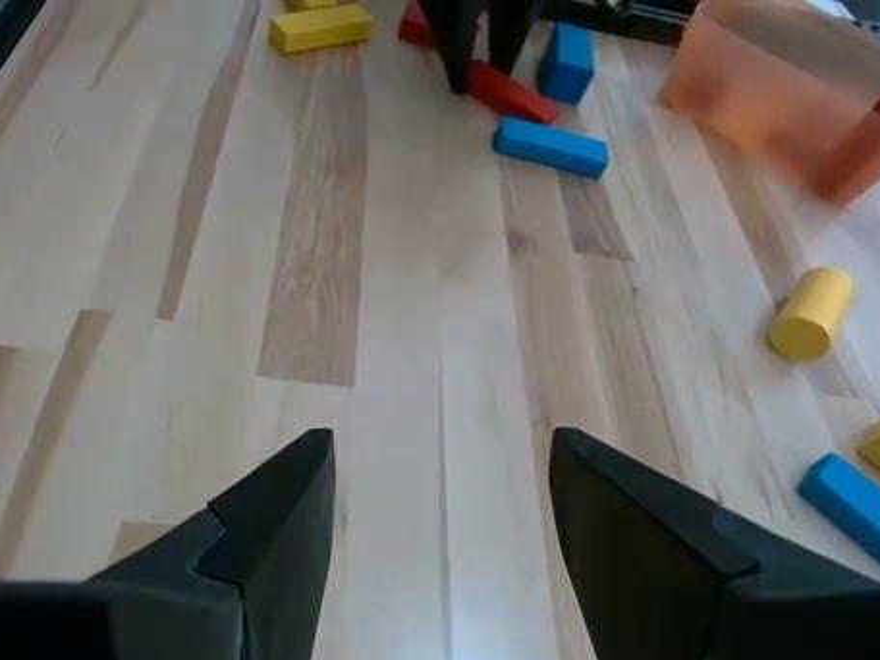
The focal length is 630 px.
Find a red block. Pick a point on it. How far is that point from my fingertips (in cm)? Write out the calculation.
Where the fingertips would meet: at (439, 457), depth ≈ 10.9 cm
Red block: at (496, 89), depth ≈ 45.1 cm
Ahead = object depth - fingertip depth = 45.1 - 10.9 = 34.2 cm
Right of the fingertips ≈ 7.5 cm
Down from the fingertips ≈ -20.8 cm
Total distance = √(ahead² + right² + down²) = √(34.2² + 7.5² + (-20.8)²) = 40.7 cm
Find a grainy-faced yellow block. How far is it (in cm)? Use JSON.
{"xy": [805, 327], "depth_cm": 35.0}
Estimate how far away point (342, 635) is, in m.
0.236
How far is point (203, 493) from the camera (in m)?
0.258
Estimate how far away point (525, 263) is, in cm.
37.1
